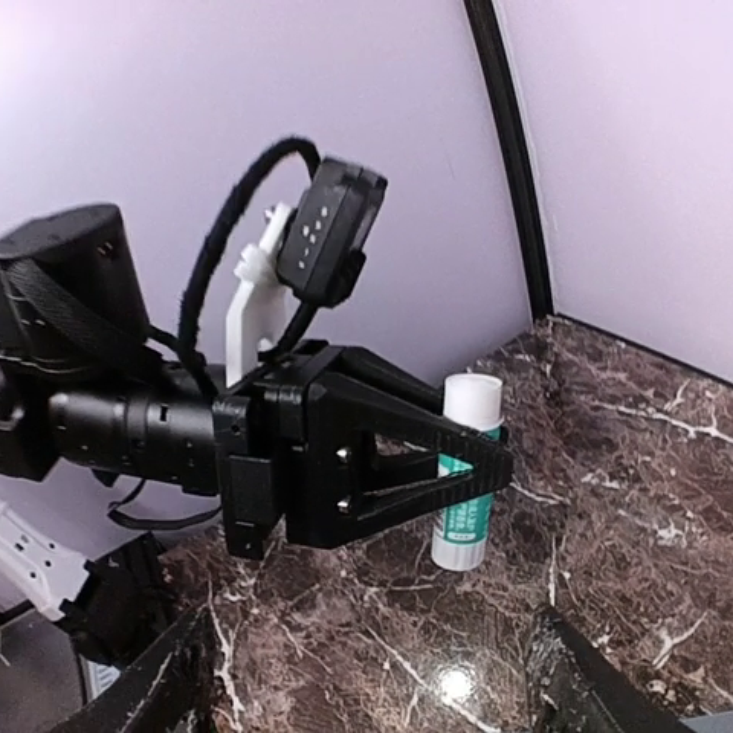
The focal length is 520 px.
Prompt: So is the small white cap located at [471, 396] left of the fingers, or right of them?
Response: right

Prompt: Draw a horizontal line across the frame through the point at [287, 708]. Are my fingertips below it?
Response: no

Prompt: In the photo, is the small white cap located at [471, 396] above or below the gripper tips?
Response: above

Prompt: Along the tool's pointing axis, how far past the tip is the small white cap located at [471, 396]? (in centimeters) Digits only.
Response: 10.3

